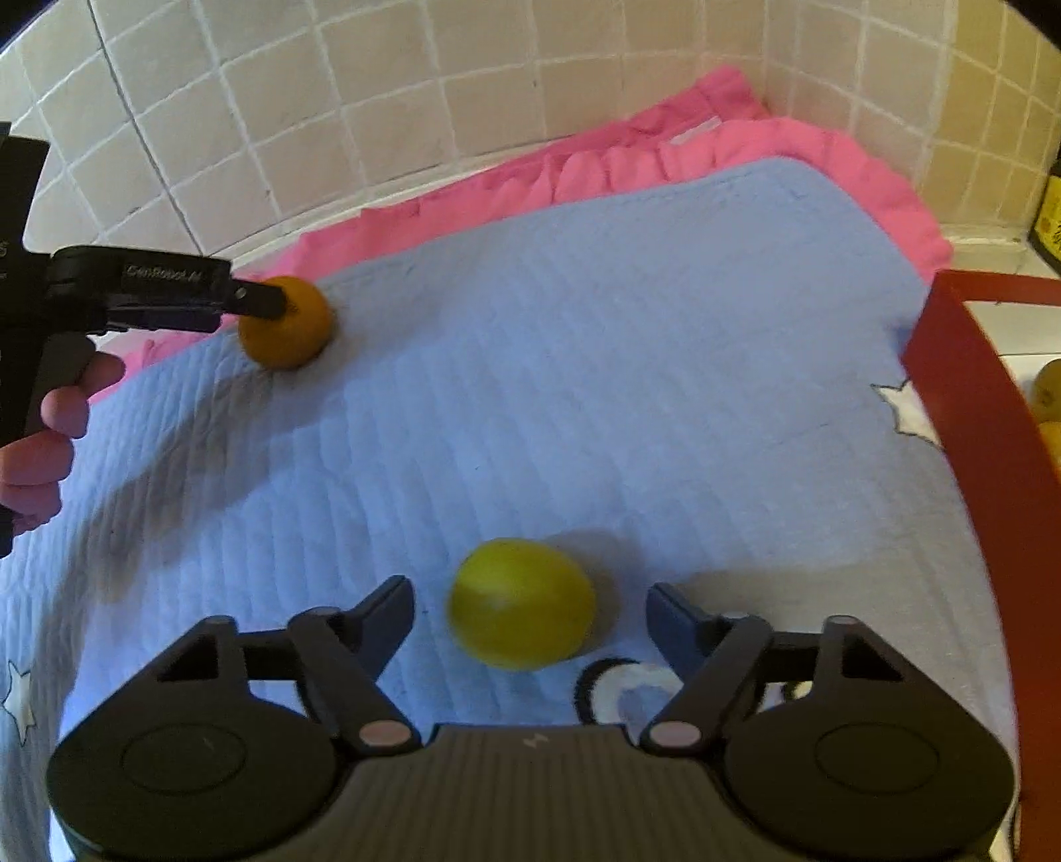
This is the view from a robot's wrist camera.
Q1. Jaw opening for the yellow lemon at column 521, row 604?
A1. 49 mm

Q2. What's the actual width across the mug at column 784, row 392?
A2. no mug in this image

